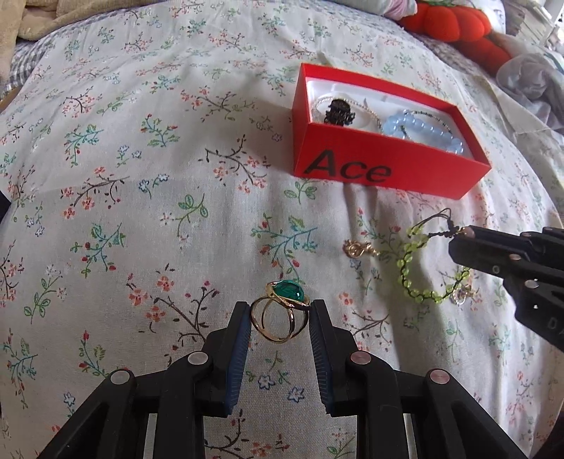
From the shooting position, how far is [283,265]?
0.17 meters

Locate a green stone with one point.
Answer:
(289, 291)

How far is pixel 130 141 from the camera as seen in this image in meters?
0.19

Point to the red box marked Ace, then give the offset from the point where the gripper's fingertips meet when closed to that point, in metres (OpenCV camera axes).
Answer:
(381,169), offset (0.081, -0.091, 0.067)

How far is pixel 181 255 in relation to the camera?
0.16 meters

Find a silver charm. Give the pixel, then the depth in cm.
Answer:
(462, 294), 17.8 cm

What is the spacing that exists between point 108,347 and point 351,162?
215mm

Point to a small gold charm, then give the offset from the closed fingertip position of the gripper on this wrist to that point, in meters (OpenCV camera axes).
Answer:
(358,249), offset (0.057, -0.026, 0.060)

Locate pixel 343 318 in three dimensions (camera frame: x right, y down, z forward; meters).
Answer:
(0.039, 0.053, 0.161)

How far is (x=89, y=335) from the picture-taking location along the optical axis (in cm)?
11.9

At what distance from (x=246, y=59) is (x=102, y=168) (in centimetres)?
25.8

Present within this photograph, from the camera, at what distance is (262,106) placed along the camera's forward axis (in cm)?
23.5

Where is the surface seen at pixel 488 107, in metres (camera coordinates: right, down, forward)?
(0.464, -0.294, 0.391)

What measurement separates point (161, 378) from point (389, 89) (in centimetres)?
28.4

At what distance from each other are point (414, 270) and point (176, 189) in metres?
0.19

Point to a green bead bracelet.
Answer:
(419, 268)

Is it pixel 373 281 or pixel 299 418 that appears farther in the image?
pixel 373 281

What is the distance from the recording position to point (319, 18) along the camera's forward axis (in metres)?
0.34

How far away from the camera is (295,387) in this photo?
132mm

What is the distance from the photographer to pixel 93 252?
14.4 centimetres
